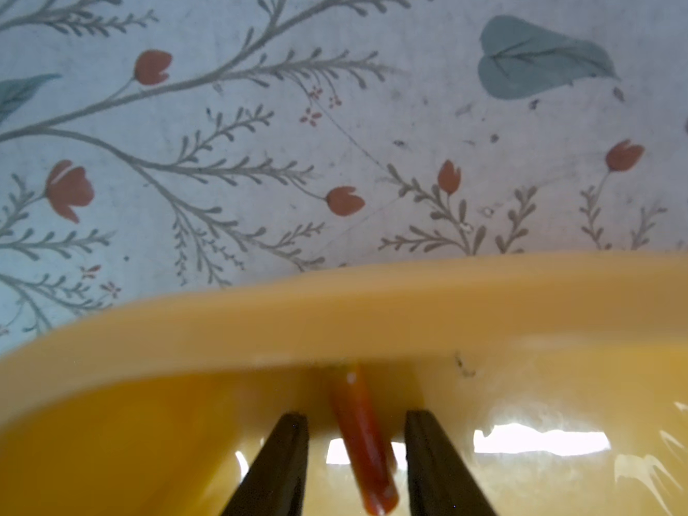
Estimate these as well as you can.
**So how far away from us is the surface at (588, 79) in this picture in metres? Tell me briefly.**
The camera is 0.076 m from the surface at (588, 79).

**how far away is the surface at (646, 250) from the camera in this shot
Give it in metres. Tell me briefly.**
0.081 m.

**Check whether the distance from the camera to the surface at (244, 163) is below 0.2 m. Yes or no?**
yes

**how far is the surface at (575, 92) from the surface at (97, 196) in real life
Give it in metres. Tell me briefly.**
Around 0.128 m.

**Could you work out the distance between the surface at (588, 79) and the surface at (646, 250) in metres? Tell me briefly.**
Roughly 0.042 m in a straight line.

